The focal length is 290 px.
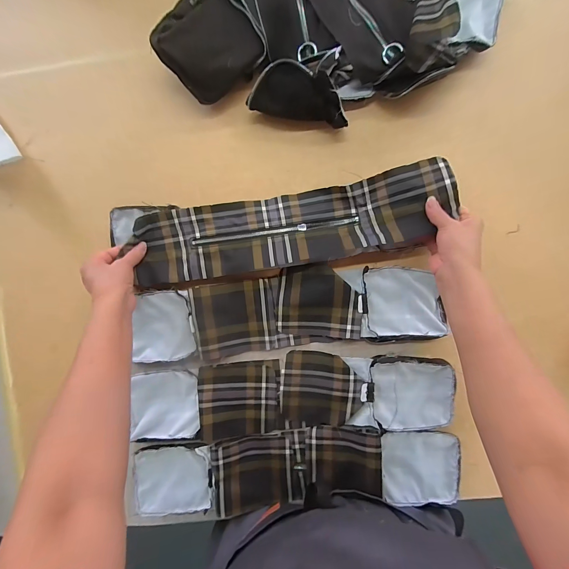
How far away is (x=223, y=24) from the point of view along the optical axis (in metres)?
0.399

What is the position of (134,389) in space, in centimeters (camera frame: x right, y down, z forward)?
(-25.1, 17.6, 48.7)

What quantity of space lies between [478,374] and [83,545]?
0.416 m

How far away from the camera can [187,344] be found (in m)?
0.468

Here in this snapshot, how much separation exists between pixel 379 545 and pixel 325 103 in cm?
50.6

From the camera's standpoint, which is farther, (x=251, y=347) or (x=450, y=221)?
(x=251, y=347)

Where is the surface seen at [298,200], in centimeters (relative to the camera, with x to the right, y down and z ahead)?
(2.3, -13.5, 46.3)

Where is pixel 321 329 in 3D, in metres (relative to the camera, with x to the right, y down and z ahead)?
(0.060, 0.073, 0.476)

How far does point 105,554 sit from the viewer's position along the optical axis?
23.7 centimetres

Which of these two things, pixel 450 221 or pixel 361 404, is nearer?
pixel 450 221

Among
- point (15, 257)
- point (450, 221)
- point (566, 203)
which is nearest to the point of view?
point (450, 221)

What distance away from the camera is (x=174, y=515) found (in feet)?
1.595

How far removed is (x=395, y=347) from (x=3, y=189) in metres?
0.702

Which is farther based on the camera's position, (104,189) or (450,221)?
(104,189)

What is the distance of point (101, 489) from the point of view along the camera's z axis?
269 mm

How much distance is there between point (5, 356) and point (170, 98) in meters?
0.516

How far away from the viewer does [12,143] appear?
18.57 inches

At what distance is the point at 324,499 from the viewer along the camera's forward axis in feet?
1.202

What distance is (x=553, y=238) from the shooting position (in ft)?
1.458

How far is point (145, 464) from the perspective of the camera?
1.589ft

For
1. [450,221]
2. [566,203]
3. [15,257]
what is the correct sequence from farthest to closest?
[15,257]
[566,203]
[450,221]

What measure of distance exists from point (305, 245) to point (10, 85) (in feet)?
1.737

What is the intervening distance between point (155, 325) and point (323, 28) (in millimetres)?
508
